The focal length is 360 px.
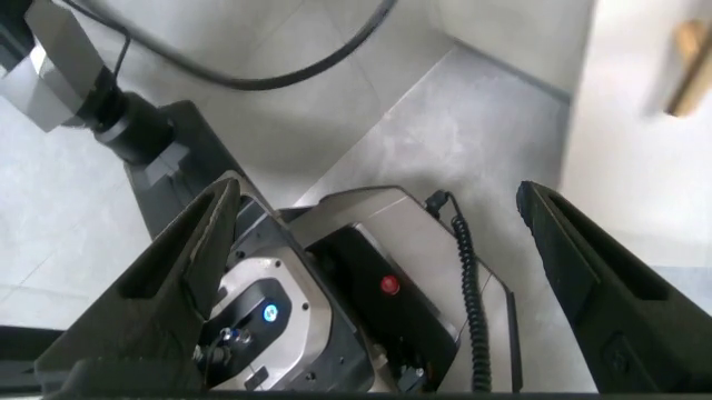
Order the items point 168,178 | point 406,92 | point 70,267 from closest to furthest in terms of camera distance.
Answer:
point 168,178 → point 70,267 → point 406,92

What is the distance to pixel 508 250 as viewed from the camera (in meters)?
0.726

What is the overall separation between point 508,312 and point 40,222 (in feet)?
2.386

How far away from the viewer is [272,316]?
1.284ft

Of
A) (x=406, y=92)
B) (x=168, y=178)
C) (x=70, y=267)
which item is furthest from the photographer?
(x=406, y=92)

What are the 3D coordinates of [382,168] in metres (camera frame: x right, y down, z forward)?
(0.067, -0.078, 0.944)

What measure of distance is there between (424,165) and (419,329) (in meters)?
0.465

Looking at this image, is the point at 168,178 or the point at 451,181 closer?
the point at 168,178

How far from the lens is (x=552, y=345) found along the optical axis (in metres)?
0.640

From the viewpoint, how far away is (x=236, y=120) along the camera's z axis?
706mm

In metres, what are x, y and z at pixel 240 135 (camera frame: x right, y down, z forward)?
(-0.231, -0.127, 0.731)

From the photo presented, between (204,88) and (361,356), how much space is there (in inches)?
20.40

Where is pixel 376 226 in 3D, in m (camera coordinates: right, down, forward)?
(0.033, 0.045, 0.588)

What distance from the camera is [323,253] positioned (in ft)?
2.011

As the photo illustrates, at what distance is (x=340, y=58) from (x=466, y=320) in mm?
547

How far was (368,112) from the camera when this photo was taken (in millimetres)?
890

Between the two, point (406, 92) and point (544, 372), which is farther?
point (406, 92)

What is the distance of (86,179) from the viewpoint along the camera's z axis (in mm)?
583

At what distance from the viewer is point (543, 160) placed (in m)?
0.758

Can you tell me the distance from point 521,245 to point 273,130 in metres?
0.555

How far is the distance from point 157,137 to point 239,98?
0.240 m

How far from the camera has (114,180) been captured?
0.608 metres

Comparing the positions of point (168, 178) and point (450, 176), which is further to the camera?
point (450, 176)
